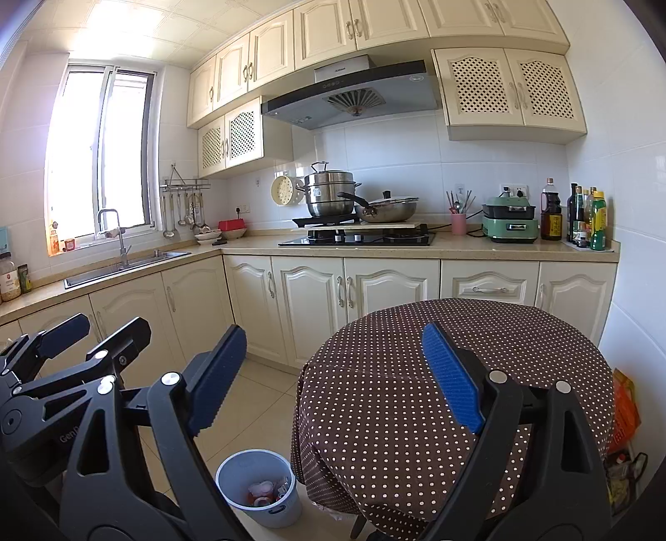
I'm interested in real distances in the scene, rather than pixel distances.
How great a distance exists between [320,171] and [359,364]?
43.74 inches

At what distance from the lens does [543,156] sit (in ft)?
3.25

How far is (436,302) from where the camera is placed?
0.62 m

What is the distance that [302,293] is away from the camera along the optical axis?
4.032 ft

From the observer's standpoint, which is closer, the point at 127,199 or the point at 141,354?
the point at 141,354

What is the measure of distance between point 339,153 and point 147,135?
152.3cm

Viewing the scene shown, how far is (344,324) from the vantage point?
1.16 metres

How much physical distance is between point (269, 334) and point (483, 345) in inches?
48.74

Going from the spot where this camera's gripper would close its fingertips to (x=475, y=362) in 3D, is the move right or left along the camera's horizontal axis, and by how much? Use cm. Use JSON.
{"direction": "right", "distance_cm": 5.0}

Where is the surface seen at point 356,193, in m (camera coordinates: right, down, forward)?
(0.147, -0.403, 1.577)

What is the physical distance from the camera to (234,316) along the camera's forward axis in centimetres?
153.4

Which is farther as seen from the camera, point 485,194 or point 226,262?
point 226,262

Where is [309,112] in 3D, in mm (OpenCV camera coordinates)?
(-140, -832, 1298)

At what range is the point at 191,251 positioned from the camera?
1450mm

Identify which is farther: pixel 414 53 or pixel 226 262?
pixel 226 262

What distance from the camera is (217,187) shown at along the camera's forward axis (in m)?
1.99

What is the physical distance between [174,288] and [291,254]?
662 millimetres

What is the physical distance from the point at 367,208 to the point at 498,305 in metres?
0.74

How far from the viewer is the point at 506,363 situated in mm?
329

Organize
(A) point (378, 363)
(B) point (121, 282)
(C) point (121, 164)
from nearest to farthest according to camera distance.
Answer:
(A) point (378, 363) < (B) point (121, 282) < (C) point (121, 164)

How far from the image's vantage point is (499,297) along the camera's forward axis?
2.659ft

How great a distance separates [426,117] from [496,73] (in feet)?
1.80

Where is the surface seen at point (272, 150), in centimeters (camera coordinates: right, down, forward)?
(-40.2, -69.7, 154.6)

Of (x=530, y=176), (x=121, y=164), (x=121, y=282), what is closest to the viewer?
(x=121, y=282)

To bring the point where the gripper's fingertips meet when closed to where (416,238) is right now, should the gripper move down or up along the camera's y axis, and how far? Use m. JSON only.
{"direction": "up", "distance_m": 0.126}

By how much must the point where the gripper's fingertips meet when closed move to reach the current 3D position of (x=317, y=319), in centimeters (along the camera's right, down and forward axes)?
(-7.8, 26.7, 109.3)

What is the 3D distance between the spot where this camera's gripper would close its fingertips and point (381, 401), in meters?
0.25
